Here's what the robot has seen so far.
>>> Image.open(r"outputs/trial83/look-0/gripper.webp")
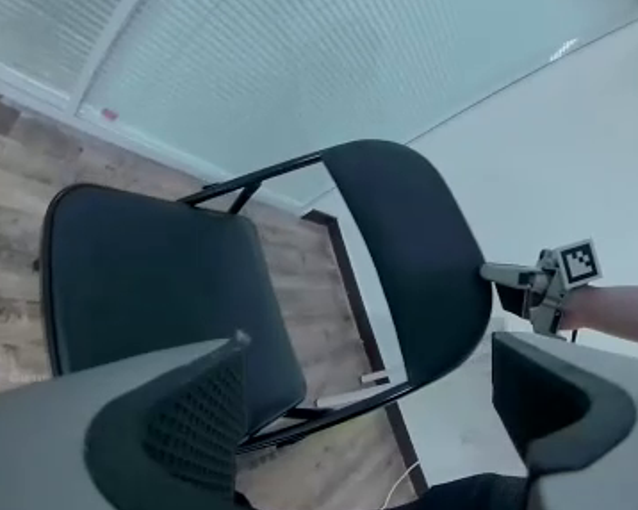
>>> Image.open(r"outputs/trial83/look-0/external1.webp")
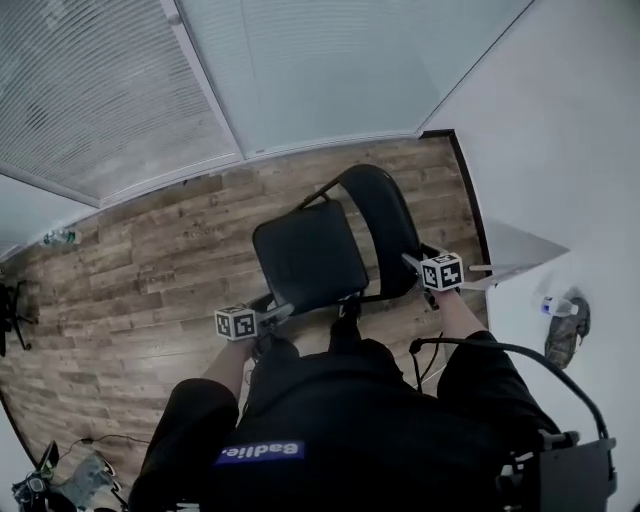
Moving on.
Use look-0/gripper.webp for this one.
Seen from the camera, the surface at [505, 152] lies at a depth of 0.932 metres.
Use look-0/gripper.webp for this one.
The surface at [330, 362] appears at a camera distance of 1.345 metres.
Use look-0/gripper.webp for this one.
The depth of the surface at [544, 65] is 0.749 metres.
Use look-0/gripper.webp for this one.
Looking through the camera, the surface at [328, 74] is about 0.756 metres away.
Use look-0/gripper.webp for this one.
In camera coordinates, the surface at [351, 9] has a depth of 0.552 metres.
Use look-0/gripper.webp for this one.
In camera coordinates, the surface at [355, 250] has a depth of 1.667 metres.
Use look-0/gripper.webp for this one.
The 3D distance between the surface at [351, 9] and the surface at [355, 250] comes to 1.297 metres.
